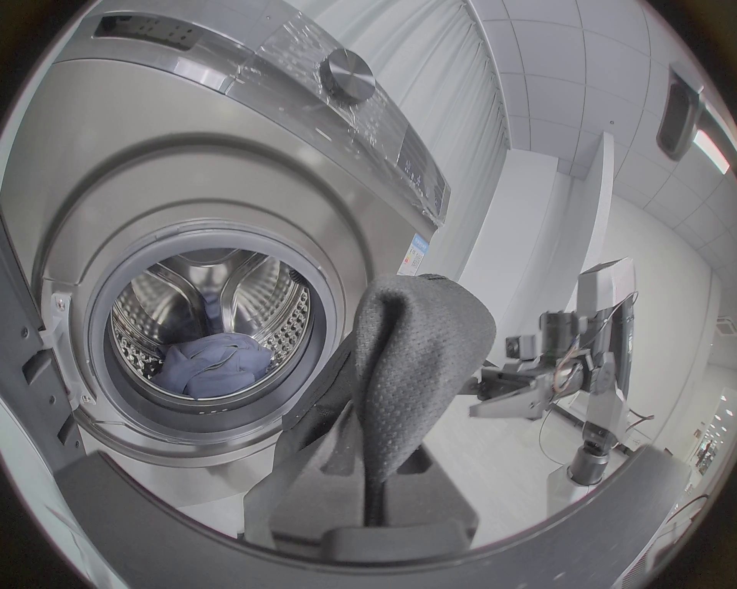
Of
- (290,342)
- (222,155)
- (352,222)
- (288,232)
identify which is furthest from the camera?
(290,342)

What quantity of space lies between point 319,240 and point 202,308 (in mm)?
379

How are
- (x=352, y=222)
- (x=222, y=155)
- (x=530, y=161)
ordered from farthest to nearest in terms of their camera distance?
(x=530, y=161)
(x=352, y=222)
(x=222, y=155)

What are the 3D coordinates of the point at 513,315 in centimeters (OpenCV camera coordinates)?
(171.3, 24.6, 203.0)

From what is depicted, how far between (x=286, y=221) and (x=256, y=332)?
46.4 cm

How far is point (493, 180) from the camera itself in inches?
77.50

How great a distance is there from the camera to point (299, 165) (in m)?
0.158

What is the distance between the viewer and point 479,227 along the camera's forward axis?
2.178 m

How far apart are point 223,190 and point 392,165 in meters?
0.182

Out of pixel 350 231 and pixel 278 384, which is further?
pixel 278 384

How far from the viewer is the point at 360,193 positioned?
0.214 m

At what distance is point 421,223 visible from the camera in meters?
0.316

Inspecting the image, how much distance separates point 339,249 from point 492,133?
2415 mm

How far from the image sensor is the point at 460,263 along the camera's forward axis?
2.190 m

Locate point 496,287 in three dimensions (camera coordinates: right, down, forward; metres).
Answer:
(1.488, -0.084, 2.064)

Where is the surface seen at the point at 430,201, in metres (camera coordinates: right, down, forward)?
(0.102, -0.150, 0.297)

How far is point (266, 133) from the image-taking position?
0.122 m

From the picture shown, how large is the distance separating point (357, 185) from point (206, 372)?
0.408 meters

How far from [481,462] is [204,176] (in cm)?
127.1

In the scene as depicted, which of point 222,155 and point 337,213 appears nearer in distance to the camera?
point 222,155

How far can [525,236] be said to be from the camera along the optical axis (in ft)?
6.279

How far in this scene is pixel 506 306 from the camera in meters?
2.001

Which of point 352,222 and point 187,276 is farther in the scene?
point 187,276
